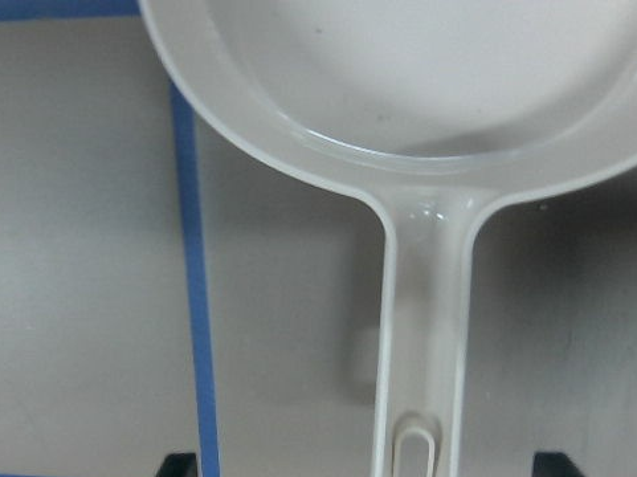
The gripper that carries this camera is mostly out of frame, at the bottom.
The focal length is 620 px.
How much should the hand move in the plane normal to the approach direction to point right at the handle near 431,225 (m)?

You'd move 0.026 m to the right and 0.057 m up.

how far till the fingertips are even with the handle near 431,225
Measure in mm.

About 77 mm, forward only.

